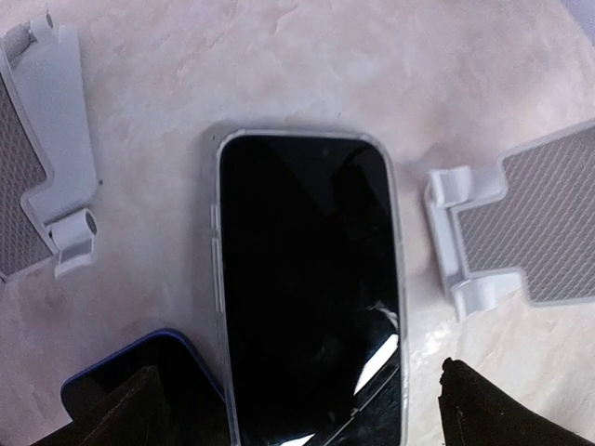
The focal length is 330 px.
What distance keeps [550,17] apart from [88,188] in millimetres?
388

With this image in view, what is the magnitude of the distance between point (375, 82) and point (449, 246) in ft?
0.294

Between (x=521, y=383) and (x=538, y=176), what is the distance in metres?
0.129

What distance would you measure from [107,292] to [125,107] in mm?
85

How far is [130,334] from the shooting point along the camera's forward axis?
0.400 ft

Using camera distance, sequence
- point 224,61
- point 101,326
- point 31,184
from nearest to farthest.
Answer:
1. point 31,184
2. point 101,326
3. point 224,61

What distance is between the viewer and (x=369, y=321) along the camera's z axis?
124 mm

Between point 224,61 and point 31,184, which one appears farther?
point 224,61

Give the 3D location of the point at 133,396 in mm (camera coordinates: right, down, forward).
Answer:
(-46, 48, 75)

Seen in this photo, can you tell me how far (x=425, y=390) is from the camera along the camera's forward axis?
138 millimetres

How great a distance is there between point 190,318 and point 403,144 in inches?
4.97

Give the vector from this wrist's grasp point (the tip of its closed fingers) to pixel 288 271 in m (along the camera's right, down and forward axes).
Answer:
(-0.005, -0.033, 0.026)

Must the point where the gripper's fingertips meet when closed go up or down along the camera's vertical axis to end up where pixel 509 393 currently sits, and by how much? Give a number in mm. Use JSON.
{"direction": "down", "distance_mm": 48}

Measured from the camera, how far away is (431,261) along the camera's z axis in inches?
5.77

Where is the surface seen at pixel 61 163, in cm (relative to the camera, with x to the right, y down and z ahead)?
(-11.1, -2.8, 12.5)

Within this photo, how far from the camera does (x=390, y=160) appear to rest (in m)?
0.150

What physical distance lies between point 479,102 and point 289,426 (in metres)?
0.194

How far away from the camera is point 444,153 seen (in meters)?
0.155

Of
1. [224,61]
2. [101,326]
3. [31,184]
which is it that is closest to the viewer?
[31,184]

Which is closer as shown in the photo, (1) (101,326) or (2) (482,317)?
(1) (101,326)

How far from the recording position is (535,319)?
153mm

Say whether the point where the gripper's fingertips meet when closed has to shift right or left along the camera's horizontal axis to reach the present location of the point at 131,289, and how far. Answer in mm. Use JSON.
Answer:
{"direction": "left", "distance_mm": 72}

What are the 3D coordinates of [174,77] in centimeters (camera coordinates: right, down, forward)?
(-5.9, -7.0, 13.9)

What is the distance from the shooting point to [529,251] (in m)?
0.107

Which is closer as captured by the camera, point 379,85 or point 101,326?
point 101,326

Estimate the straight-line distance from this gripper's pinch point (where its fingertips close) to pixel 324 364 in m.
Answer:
0.026

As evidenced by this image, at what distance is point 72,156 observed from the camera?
0.127m
